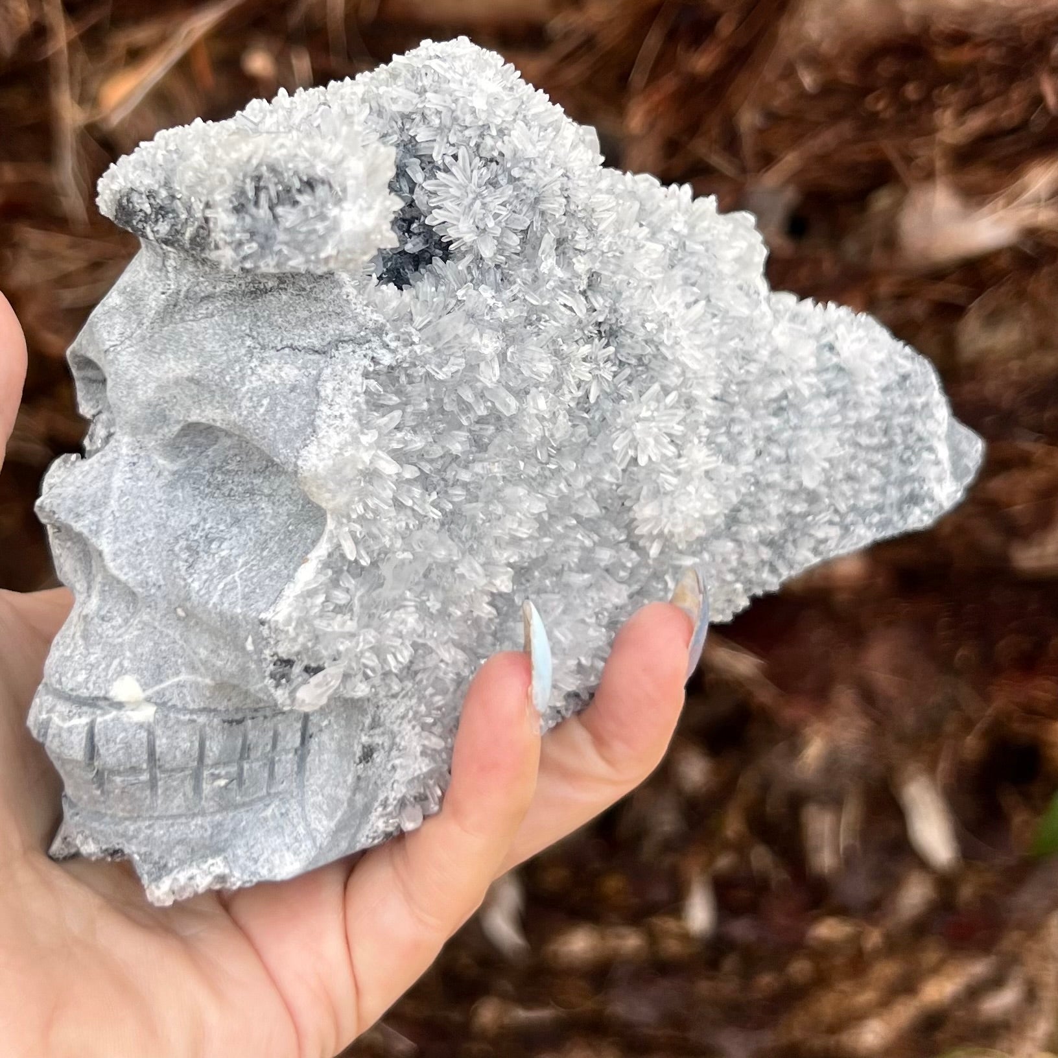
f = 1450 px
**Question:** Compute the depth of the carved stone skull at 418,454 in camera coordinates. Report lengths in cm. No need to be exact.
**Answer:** It's about 24 centimetres away.

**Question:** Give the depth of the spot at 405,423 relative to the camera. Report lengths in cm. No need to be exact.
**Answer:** The camera is 24 centimetres from the spot at 405,423.

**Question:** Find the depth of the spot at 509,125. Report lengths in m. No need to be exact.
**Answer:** Maybe 0.24 metres.

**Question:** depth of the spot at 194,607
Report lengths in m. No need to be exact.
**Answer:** Roughly 0.24 metres.

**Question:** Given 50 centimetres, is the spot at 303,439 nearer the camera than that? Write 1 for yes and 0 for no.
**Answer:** 1

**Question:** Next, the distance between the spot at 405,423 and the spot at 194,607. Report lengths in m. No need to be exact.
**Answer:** It's about 0.05 metres.

